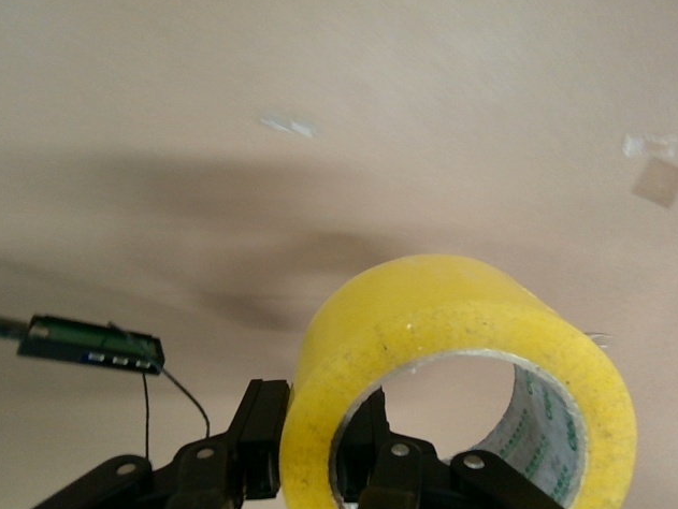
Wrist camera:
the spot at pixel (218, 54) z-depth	8 inches.
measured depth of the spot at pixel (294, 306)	10 inches.
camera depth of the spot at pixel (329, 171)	9 inches.
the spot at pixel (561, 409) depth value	5 inches.
